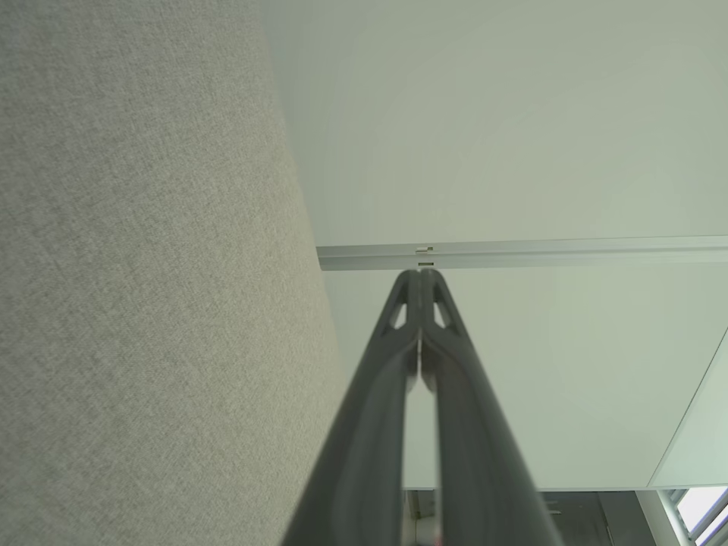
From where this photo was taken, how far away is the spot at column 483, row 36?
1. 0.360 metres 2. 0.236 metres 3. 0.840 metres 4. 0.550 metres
4
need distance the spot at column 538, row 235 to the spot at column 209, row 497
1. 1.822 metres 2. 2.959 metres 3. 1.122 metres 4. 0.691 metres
4
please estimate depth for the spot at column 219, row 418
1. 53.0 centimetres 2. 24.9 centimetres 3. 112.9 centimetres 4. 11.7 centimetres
2
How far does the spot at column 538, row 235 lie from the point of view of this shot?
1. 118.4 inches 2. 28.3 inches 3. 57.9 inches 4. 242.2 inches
2
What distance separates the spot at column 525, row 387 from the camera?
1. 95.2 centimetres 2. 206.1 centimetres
1
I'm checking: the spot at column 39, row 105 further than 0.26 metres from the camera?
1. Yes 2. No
2
